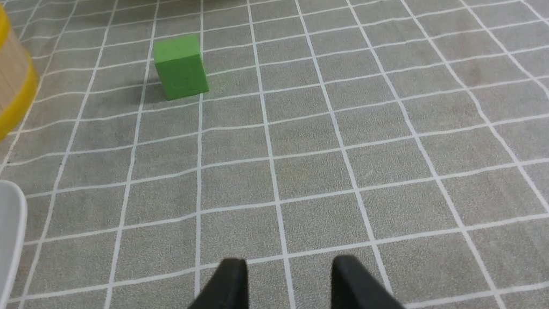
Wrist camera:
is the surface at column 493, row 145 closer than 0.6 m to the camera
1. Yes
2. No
1
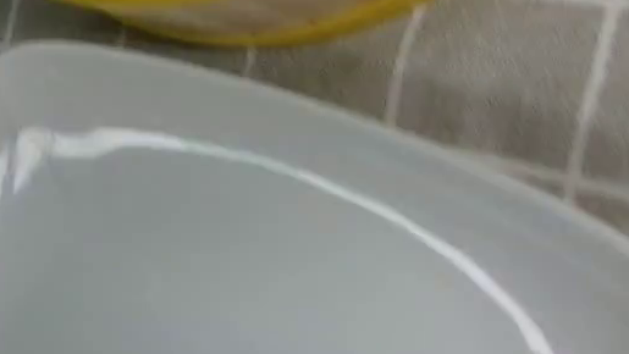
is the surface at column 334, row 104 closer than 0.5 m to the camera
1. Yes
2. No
1
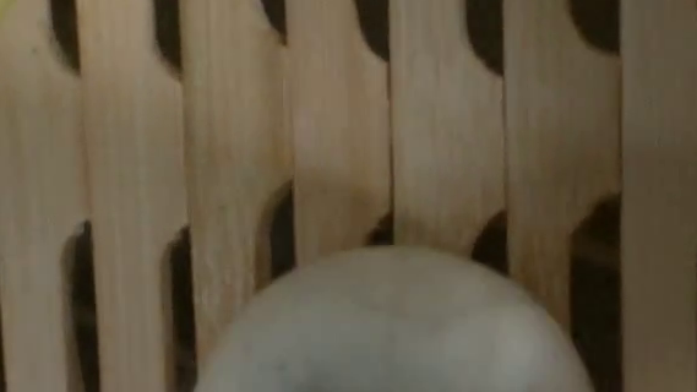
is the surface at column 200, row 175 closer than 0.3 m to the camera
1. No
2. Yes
2
